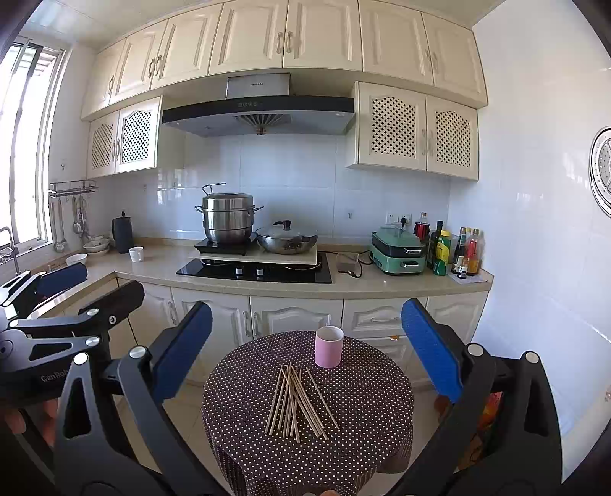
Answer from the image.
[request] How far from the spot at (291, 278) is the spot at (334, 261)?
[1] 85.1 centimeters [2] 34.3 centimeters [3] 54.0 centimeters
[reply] [2]
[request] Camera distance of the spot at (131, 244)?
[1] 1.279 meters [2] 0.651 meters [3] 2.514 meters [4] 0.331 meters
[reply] [1]
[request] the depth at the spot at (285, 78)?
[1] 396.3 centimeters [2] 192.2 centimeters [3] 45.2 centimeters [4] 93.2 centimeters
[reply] [4]
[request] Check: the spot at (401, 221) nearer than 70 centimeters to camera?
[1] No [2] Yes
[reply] [1]
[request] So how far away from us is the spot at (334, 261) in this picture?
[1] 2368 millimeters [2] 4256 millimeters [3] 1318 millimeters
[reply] [3]
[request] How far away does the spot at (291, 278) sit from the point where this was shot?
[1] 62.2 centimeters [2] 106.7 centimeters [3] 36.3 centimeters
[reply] [2]
